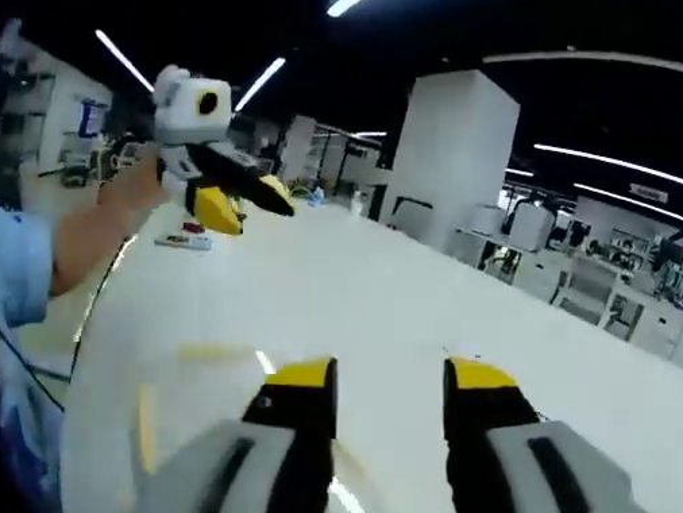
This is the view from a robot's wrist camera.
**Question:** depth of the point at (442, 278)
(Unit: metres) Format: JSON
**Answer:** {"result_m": 0.876}

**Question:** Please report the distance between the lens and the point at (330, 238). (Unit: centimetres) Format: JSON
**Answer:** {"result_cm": 108.6}

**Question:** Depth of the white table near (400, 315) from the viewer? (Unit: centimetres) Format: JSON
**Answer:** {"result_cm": 57.1}

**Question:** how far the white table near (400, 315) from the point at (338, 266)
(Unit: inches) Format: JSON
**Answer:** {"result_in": 10.6}

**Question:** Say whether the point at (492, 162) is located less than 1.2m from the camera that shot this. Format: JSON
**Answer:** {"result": false}

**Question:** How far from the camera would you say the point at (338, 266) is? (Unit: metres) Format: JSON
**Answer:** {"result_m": 0.788}

